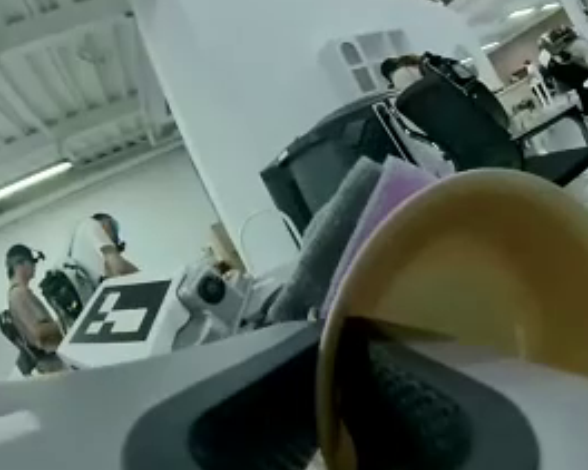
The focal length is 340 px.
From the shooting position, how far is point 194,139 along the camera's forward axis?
1.687 metres

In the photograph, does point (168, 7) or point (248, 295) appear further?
point (168, 7)

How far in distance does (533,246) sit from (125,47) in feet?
10.986

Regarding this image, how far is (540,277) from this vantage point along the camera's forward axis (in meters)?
0.125

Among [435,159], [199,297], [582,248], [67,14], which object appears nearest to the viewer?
[582,248]

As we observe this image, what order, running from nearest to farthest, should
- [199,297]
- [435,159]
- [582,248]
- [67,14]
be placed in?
[582,248] < [199,297] < [435,159] < [67,14]

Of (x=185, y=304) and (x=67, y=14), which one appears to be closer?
(x=185, y=304)

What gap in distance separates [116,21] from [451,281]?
2.695 meters

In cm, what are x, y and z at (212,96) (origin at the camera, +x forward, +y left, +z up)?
(170.5, 45.4, 72.3)

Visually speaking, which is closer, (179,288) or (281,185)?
(179,288)

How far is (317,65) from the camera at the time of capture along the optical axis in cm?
280.4

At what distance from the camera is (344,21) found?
2.959 m

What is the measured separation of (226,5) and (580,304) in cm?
318.0

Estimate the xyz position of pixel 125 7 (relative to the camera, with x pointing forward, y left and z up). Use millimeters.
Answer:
(1886, 1213, 1473)

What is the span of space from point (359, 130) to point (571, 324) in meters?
1.338

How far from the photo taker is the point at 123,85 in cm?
319.0

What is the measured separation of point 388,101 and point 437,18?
10.714 ft

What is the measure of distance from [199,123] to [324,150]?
707 millimetres

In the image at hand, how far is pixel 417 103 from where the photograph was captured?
1.196 metres

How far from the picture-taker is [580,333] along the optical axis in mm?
122

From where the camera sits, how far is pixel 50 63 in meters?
2.260

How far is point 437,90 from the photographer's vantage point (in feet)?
3.311

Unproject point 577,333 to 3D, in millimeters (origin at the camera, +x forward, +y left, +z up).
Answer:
(122, -123, -51)
